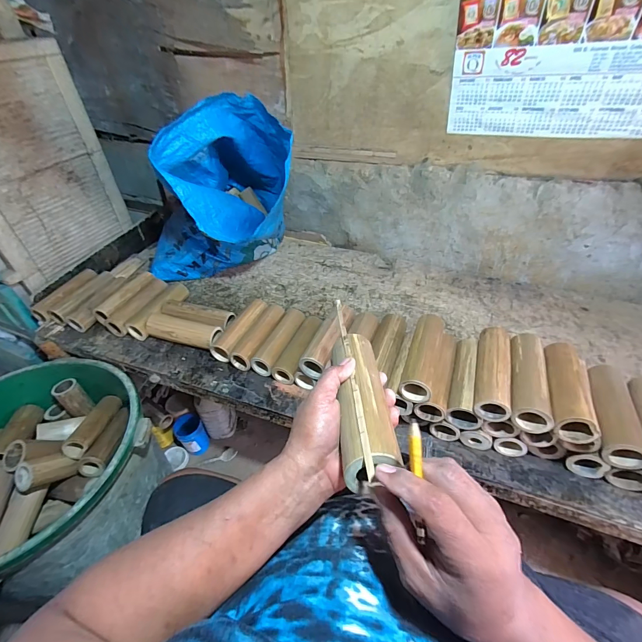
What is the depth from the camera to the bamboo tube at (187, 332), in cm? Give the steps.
Edge pixels: (146, 322), (214, 339)
Actual size parallel to the image plane ≈ 16.7 cm
Size in the image = √((214 − 146)² + (339 − 322)²) = 70 px
Focal length ≈ 340 px
Depth = focal length × actual size / size in the image = 340 × 16.7 / 70 = 81.1 cm
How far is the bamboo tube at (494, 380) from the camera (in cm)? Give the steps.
Edge pixels: (492, 327), (492, 421)
Actual size parallel to the image plane ≈ 16.3 cm
Size in the image = 421 − 327 = 94 px
Depth = focal length × actual size / size in the image = 340 × 16.3 / 94 = 59.0 cm
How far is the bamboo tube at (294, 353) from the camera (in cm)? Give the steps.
Edge pixels: (312, 315), (281, 383)
Actual size parallel to the image plane ≈ 16.9 cm
Size in the image = √((312 − 281)² + (383 − 315)²) = 75 px
Depth = focal length × actual size / size in the image = 340 × 16.9 / 75 = 76.6 cm
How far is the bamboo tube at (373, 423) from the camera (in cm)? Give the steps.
Edge pixels: (334, 344), (367, 479)
Actual size parallel to the image plane ≈ 14.3 cm
Size in the image = √((367 − 334)² + (479 − 344)²) = 139 px
Depth = focal length × actual size / size in the image = 340 × 14.3 / 139 = 35.0 cm
